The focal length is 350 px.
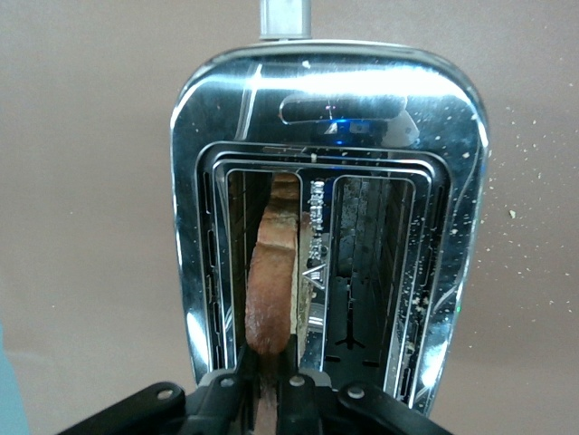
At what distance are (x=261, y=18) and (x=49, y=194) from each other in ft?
1.14

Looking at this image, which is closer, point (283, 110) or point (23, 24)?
point (283, 110)

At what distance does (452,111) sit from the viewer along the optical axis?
0.14 m

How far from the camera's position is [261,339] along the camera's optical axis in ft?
0.46

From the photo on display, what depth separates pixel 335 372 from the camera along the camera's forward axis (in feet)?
0.74

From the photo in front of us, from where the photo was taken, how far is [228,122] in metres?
0.16

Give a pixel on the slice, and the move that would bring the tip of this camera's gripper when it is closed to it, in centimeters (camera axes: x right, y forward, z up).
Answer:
(271, 272), offset (0.2, -1.9, 4.1)

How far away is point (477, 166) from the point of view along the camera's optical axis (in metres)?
0.15

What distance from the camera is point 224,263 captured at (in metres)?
0.19

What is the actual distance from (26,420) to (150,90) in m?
0.57

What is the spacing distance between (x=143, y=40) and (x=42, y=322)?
39.4 centimetres

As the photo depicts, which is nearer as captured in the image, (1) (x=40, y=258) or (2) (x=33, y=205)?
(2) (x=33, y=205)

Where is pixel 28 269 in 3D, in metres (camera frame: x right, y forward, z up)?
(-0.336, 0.442, -0.061)

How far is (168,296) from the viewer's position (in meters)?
0.42

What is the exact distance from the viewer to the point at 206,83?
0.15 meters

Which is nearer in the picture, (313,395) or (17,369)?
(313,395)

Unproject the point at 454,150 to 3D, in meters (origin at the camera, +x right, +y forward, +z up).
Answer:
(0.069, 0.149, 0.030)

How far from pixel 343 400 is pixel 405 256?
83mm
